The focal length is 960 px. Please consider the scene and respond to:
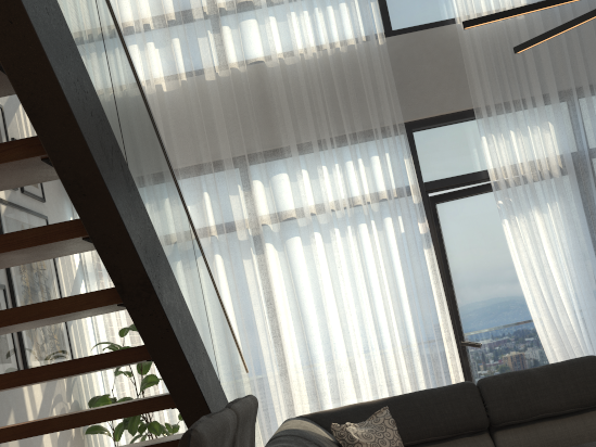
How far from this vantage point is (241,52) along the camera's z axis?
6.67 metres

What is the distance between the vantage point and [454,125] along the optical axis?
6.82 metres

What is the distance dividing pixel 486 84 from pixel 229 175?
72.4 inches

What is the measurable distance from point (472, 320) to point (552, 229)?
921 mm

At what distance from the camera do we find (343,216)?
6496 mm

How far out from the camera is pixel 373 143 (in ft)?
21.8

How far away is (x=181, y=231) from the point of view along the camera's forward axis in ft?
12.3

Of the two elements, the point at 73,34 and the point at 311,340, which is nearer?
the point at 73,34

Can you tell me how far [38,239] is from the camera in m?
2.61

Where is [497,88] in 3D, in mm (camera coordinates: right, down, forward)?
(1351, -913, 6506)

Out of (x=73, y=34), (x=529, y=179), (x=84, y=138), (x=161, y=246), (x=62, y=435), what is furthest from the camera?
(x=529, y=179)

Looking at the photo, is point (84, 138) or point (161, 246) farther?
point (161, 246)

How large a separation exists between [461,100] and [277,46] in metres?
1.34

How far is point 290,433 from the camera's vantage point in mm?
4059

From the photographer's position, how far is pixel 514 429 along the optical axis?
15.3 feet

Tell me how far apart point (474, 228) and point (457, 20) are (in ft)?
4.79

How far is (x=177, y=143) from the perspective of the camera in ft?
21.5

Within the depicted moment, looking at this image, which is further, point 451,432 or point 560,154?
point 560,154

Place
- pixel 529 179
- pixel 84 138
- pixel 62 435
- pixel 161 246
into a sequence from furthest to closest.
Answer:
pixel 529 179 > pixel 62 435 > pixel 161 246 > pixel 84 138

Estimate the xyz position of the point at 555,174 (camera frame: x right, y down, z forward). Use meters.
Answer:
(1.73, -0.33, 6.40)

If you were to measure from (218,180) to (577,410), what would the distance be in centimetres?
304

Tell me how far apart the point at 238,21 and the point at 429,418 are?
3.27 metres

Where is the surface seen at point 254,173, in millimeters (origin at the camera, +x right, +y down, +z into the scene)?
(-296, -344, 6673)
